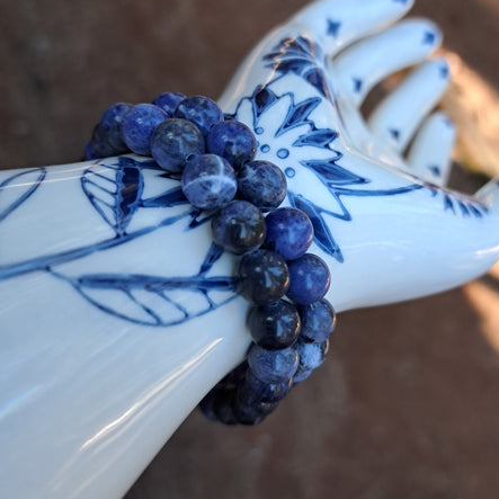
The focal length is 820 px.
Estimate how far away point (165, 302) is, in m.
0.143
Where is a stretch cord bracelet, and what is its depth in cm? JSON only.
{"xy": [241, 234], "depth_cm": 14.2}
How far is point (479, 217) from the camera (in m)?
0.181
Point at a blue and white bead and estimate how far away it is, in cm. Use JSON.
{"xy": [208, 181], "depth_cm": 14.2}
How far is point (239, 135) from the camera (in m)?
0.147
